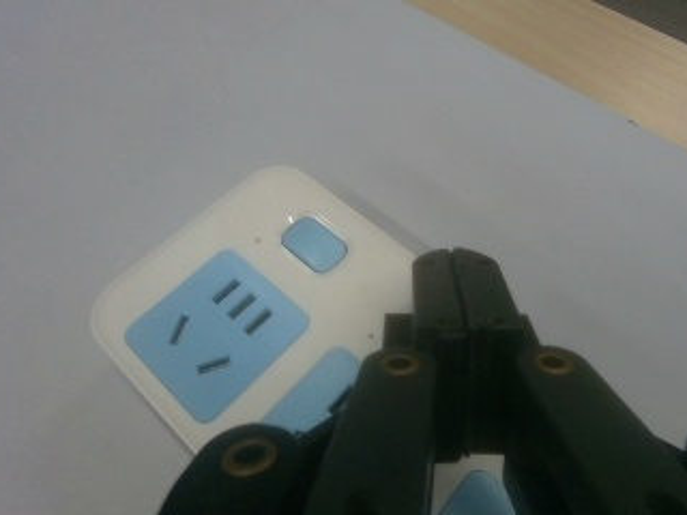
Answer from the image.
Quick check: the blue button seen at (310,241) wider than 0.9 inches? Return a boolean.

false

The blue button seen at (310,241) is how far from the camera? Give it in inches.

5.1 inches

